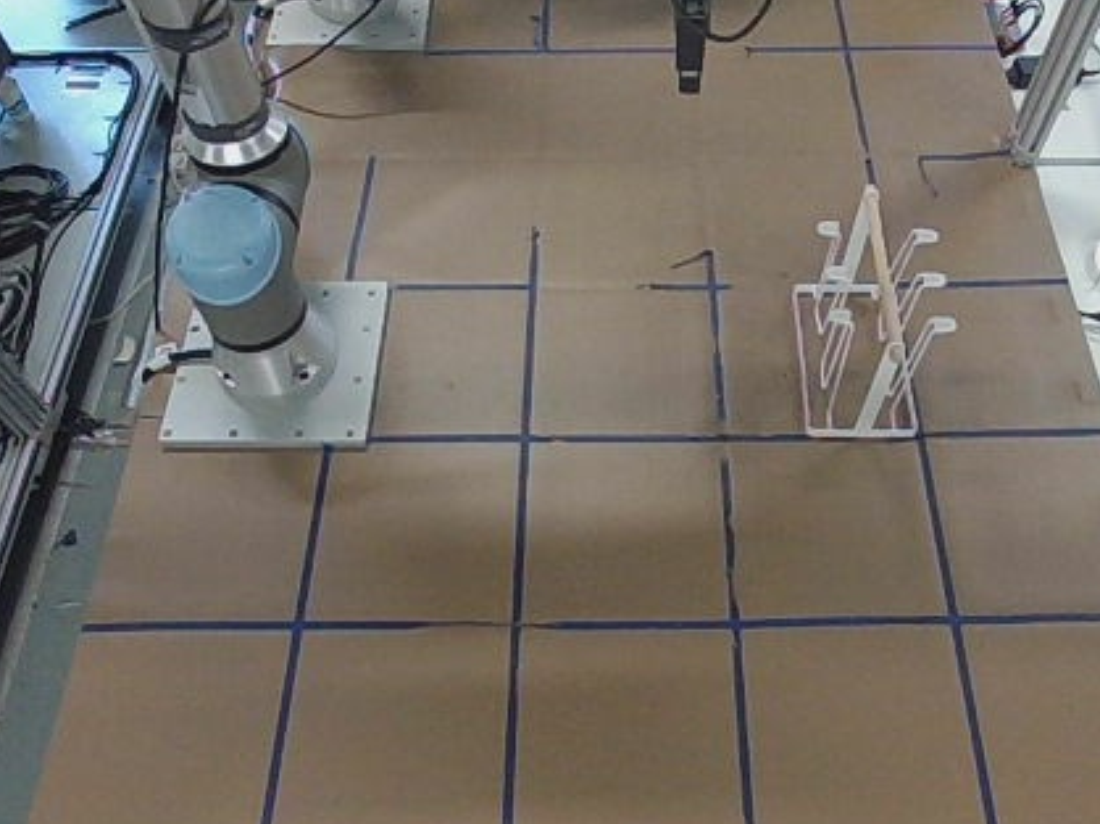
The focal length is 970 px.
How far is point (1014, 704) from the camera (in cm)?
101.2
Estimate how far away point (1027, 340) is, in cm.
124.9
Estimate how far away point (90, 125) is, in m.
2.44
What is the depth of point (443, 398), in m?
1.21
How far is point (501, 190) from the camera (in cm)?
139.0
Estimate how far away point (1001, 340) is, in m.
1.25
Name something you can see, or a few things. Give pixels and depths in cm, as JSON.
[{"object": "aluminium frame post", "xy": [1075, 27], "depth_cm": 121.4}]
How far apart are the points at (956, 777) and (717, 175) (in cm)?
87.6
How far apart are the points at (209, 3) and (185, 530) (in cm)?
55.8
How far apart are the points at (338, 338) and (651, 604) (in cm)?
52.0
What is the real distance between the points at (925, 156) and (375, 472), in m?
0.91
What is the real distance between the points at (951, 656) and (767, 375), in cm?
40.7
